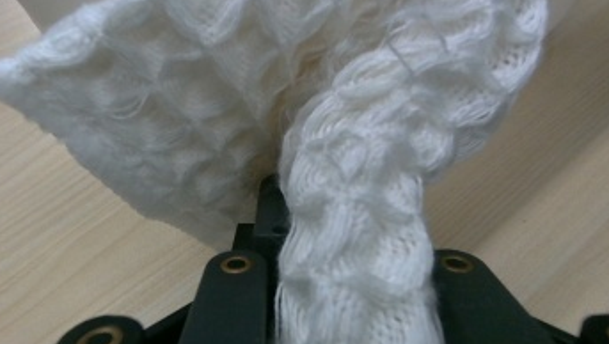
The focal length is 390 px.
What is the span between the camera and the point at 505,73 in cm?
8.7

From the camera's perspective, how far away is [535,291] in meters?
0.16

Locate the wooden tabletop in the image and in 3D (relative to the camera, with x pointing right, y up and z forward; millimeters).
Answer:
(22, 256), at (-155, -46, 204)

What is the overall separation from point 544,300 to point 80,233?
0.744 ft

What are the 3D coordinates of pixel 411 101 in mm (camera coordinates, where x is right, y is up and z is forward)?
(23, 15, 83)

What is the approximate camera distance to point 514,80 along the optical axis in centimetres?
8.8

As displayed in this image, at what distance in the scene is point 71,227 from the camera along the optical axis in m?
0.21

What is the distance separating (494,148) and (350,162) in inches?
6.05

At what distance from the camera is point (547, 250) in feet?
0.56

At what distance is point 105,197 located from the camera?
21.8 cm

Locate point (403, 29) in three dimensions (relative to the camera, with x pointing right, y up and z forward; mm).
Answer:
(22, 31, 85)

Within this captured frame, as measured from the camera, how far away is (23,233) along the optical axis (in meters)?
0.21

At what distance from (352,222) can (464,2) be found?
0.06 meters

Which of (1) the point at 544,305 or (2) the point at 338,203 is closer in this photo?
(2) the point at 338,203

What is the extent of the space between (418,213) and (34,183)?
0.806ft

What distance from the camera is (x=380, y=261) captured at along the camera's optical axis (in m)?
0.07

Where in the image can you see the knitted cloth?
[306,103]

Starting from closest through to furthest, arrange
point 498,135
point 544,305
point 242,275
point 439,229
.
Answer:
1. point 242,275
2. point 544,305
3. point 439,229
4. point 498,135

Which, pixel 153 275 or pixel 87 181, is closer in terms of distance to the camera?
pixel 153 275
